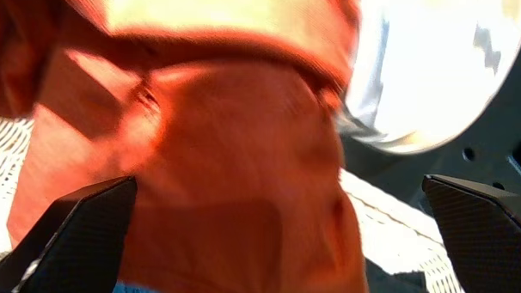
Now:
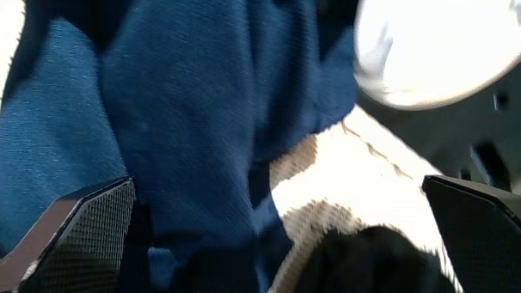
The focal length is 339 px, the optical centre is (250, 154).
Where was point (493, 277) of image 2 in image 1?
on the gripper
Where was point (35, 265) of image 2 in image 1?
on the gripper
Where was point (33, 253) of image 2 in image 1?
on the gripper
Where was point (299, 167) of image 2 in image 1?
hidden
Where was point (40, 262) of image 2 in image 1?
on the gripper
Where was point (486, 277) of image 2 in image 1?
on the gripper
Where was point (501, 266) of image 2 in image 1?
on the gripper
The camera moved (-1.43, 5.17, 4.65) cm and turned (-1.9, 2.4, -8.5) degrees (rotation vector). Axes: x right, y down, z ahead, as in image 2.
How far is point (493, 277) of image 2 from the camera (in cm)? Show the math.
Match in image 1: it moves with the camera, so can't triangulate
Depth by eye ≈ 7.9 cm
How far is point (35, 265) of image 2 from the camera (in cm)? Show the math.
Match in image 1: it moves with the camera, so can't triangulate
Depth by eye ≈ 6.4 cm
